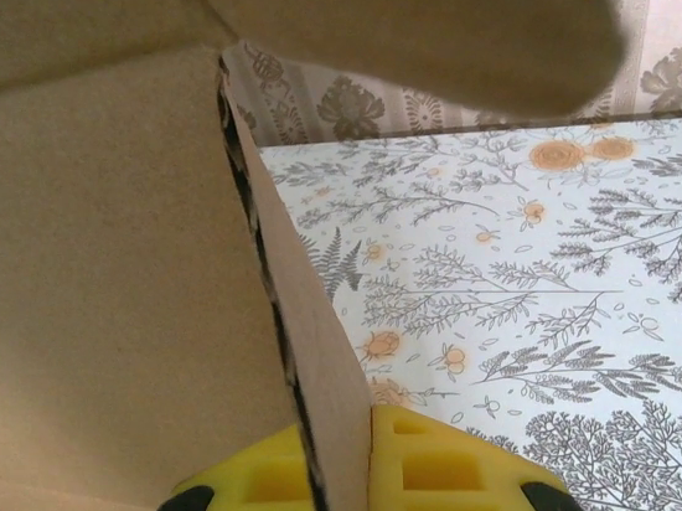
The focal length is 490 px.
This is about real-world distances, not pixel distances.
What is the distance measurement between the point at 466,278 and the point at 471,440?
9.81 inches

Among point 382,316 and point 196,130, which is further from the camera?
point 382,316

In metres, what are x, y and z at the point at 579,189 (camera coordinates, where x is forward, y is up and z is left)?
(0.342, 0.048, -0.173)

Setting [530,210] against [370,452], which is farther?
[530,210]

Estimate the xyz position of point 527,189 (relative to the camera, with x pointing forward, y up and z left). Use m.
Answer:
(0.357, 0.050, -0.140)

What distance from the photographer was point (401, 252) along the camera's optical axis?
1.143 feet

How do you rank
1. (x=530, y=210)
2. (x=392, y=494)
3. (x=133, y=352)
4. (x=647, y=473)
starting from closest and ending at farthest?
(x=392, y=494) → (x=133, y=352) → (x=647, y=473) → (x=530, y=210)

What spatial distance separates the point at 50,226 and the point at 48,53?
0.034 metres

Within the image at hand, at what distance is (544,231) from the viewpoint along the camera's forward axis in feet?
1.065

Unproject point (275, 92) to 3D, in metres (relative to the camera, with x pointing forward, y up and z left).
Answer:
(0.476, 0.161, 0.064)

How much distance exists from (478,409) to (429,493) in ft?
0.683

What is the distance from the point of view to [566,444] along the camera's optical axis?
9.01 inches

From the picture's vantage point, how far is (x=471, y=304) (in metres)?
0.300

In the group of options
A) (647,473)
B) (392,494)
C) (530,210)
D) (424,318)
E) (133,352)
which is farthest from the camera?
(530,210)

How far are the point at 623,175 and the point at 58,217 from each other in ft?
1.190

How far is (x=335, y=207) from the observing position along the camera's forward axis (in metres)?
0.405

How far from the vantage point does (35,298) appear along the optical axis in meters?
0.106

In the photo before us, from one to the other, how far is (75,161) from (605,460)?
244 millimetres

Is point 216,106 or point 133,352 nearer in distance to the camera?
point 216,106

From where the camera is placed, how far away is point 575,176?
35.2 centimetres

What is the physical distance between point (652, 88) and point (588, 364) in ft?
0.829

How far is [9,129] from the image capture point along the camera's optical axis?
0.249 feet

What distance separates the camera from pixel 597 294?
0.280 m
